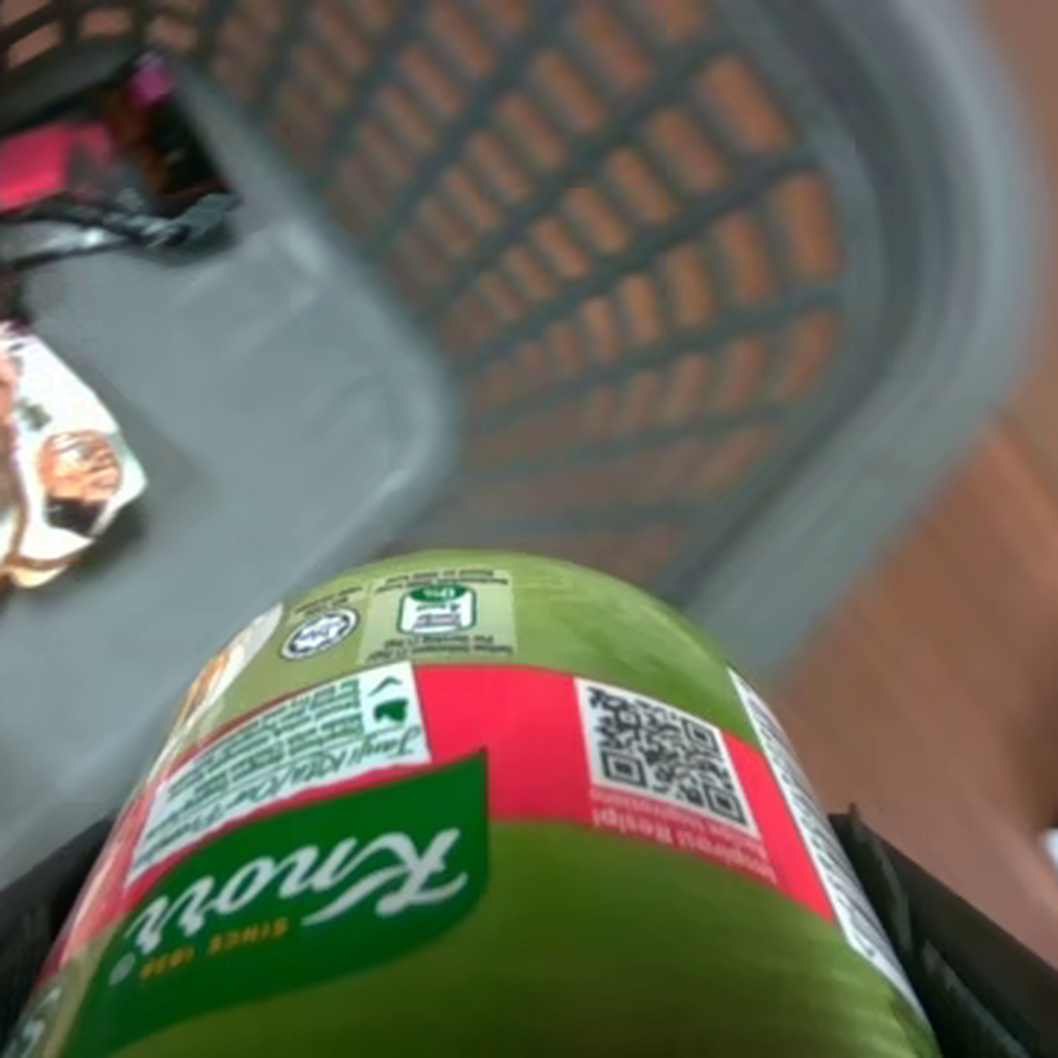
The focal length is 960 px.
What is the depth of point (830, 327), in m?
0.230
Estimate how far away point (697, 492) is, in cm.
22.9
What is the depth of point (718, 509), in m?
0.212
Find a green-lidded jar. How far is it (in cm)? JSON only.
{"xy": [474, 847], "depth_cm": 6.2}
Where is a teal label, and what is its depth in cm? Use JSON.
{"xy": [339, 880], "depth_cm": 6.1}
